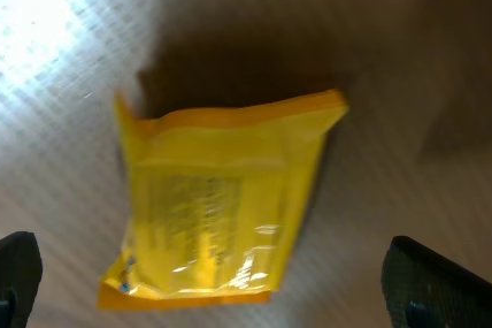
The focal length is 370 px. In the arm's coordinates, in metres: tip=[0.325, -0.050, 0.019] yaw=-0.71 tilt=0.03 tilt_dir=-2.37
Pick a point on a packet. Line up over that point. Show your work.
Packet: at (222, 162)
Spot straight below the gripper: (204, 241)
Offset right in the image ≈ 0.005 m
Offset up in the image ≈ 0.024 m
Image right, in the arm's axes = (cos(yaw), sin(yaw)) = (cos(-0.71), sin(-0.71)) = (0.758, -0.652)
Image up, in the arm's axes = (-sin(yaw), cos(yaw)) = (0.652, 0.758)
Move = offset right × image right + offset up × image up = 0.005 × (0.758, -0.652) + 0.024 × (0.652, 0.758) = (0.019, 0.015) m
Target = tip + move = (0.325, -0.050) + (0.019, 0.015) = (0.344, -0.035) m
Distance to move = √(0.019² + 0.015²) = 0.024 m
Lined up before the move (within 0.02 m)? 0.024 ≥ 0.02, so no
